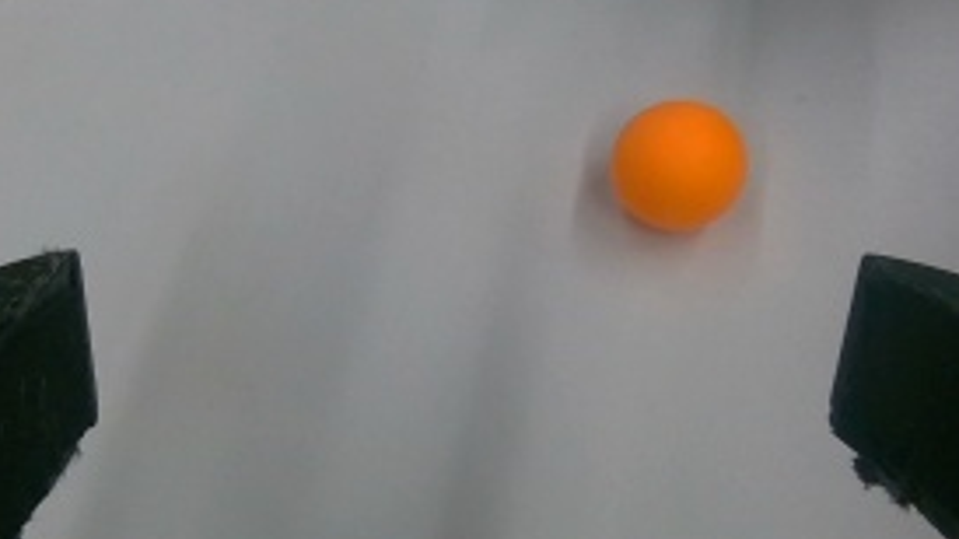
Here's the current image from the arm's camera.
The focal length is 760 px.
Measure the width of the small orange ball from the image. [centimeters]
3.8cm
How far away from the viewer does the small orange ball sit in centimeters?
22.1cm
